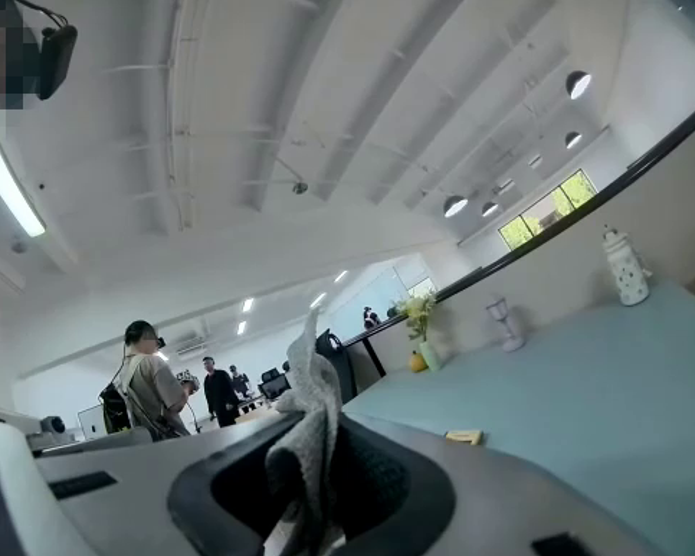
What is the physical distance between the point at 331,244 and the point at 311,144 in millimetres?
1573

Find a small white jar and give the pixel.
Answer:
(622, 268)

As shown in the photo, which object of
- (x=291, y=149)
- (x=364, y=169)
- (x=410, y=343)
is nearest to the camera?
(x=410, y=343)

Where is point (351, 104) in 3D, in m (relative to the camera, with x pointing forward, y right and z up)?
(2.670, 0.112, 2.412)

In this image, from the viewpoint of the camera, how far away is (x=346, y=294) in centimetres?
541.9

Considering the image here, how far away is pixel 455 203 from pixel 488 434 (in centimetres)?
400.3

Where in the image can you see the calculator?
(464, 438)

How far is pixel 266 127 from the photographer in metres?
2.24

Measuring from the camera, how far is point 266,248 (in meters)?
2.98

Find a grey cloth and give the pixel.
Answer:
(308, 418)

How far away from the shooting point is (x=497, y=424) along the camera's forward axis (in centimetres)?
30.5

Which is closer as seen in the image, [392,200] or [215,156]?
[215,156]

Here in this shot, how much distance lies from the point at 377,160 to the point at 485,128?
2498mm

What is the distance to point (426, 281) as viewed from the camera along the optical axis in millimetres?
5139

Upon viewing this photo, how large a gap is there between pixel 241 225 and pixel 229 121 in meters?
1.41

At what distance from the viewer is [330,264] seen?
341.2 cm

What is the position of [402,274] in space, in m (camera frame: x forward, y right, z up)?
(5.479, 1.378, 0.099)

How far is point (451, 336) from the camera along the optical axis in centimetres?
81.9

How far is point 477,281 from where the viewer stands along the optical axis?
0.71 m
